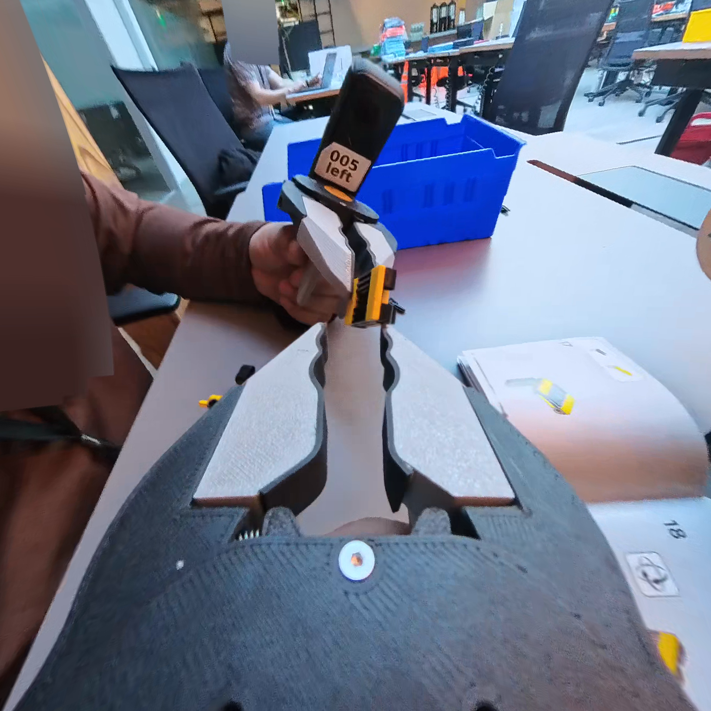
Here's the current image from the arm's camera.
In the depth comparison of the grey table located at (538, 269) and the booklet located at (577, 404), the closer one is the booklet.
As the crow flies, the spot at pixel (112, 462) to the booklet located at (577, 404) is 0.369m.
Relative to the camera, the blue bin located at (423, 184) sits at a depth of 0.330m.
